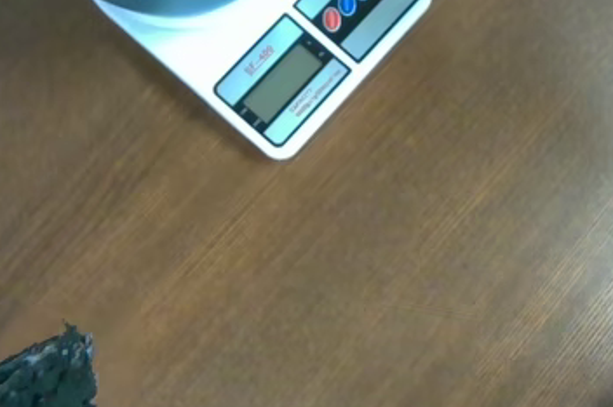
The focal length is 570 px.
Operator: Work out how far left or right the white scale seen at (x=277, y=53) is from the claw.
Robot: Left: 5.4 cm
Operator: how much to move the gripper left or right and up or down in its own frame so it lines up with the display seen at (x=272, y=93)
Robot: Left: 5.7 cm; down: 3.7 cm
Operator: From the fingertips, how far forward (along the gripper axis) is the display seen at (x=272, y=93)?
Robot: 26.3 cm
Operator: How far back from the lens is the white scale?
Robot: 35.1 cm
